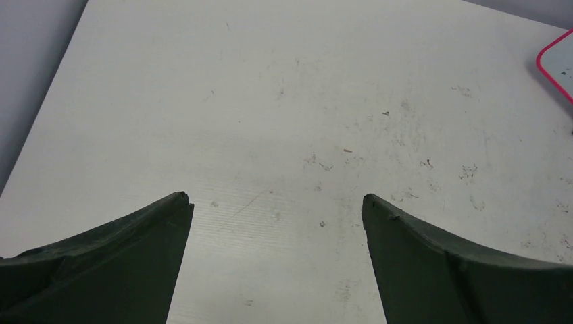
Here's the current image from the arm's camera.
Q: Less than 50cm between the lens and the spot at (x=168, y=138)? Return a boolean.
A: True
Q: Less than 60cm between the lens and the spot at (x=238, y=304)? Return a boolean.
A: True
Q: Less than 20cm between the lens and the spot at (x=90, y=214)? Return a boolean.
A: False
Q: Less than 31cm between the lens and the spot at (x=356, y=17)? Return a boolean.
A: False
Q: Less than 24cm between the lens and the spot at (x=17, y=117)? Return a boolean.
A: False
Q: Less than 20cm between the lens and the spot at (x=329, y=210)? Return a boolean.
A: False
